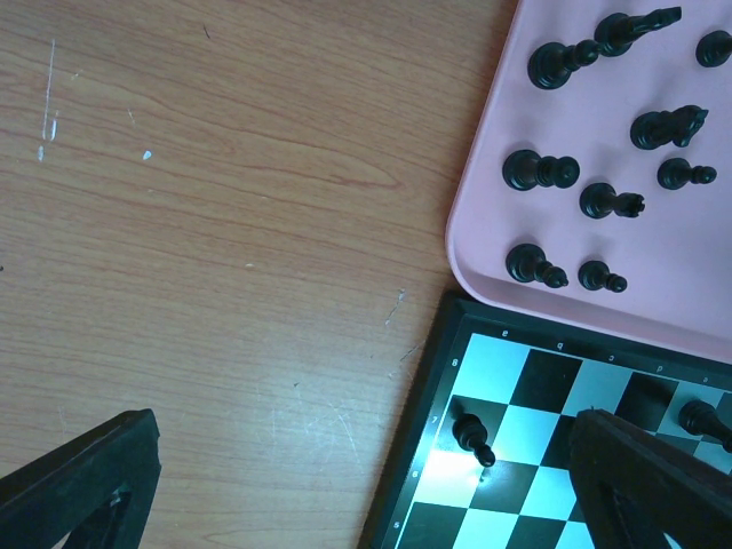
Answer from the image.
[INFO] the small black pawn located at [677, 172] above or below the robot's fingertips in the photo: Above
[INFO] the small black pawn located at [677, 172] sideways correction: Right 15.4 cm
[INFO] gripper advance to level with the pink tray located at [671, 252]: 14.9 cm
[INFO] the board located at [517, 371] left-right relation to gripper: Right
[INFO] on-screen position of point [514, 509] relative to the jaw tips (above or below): Below
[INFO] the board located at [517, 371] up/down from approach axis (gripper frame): Down 6.5 cm
